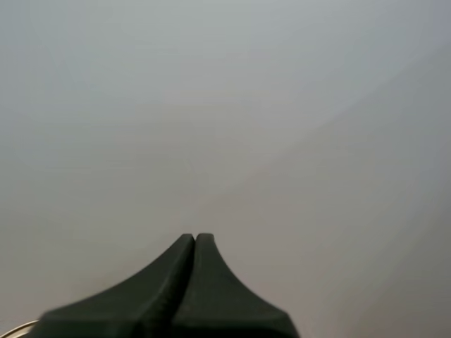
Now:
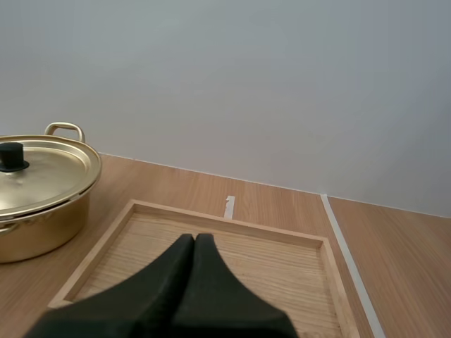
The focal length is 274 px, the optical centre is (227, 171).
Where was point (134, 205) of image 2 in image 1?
out of view
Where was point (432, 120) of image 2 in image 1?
[396, 274]
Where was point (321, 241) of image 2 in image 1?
out of view
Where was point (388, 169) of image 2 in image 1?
[370, 314]
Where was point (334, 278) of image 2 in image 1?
out of view
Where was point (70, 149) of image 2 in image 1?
out of view
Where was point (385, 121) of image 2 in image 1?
[354, 280]
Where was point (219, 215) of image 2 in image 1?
out of view
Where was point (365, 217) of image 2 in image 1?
out of view
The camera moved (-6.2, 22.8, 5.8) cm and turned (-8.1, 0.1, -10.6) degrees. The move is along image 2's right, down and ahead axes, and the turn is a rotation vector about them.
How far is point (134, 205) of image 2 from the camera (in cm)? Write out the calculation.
Same point in image 1: out of view, so can't triangulate
Depth: about 34.9 cm
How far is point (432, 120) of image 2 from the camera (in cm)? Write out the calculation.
Same point in image 1: (396, 274)
Lens distortion: small
With the camera's turn undone = (396, 274) rotated by (8.1, -0.1, 10.6) degrees = (370, 259)
Shift in y = 259 - 120 = 139 px
Pixels from centre = 259 - 171 = 88 px
Depth = (focal length * move down - pixels from centre * move ahead) / shift = (274 * 22.8 - 88 * 5.8) / 139 = (6247.2 - 510.4) / 139 = 5736.8 / 139 = 41.3 cm
